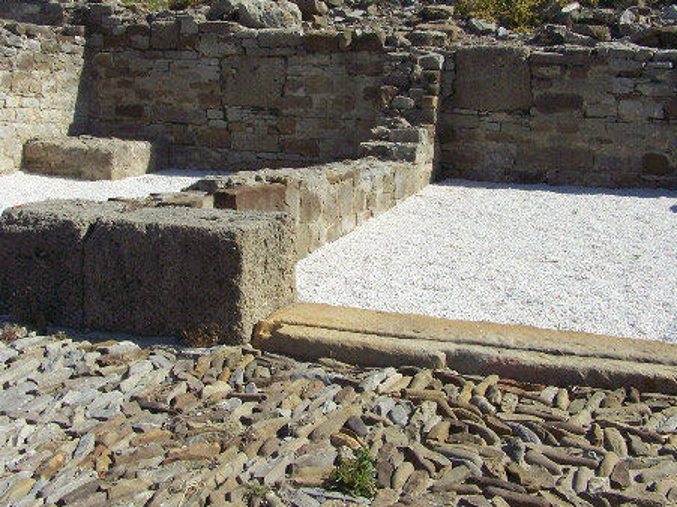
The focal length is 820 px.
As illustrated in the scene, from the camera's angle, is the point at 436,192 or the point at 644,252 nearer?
the point at 644,252

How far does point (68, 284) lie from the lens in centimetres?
393

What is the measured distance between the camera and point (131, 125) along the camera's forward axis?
10.1m

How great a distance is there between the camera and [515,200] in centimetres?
778

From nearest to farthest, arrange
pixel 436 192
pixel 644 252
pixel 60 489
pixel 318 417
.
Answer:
pixel 60 489, pixel 318 417, pixel 644 252, pixel 436 192

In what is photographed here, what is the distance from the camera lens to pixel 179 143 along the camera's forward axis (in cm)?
994

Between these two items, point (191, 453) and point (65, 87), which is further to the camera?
point (65, 87)

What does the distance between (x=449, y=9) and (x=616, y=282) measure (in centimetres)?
609

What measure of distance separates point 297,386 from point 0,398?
116 cm

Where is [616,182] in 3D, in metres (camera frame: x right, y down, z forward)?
(2.86, -0.74, 8.52)

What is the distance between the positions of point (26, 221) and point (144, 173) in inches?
218

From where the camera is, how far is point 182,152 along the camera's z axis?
32.6 ft

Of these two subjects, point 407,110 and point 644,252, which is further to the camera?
point 407,110

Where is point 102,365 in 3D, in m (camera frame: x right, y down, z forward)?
(-1.02, 0.48, 3.57)

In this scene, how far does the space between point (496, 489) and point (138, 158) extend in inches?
288

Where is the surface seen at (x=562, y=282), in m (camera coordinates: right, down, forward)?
(1.35, 0.17, 5.03)

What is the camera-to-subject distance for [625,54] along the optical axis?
835 cm

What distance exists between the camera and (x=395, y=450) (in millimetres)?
2932

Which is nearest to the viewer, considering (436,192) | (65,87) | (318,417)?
(318,417)

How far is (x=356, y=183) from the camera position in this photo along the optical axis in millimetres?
6536

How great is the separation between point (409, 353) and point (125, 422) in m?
1.23

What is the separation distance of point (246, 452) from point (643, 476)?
133cm

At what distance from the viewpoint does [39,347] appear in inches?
146
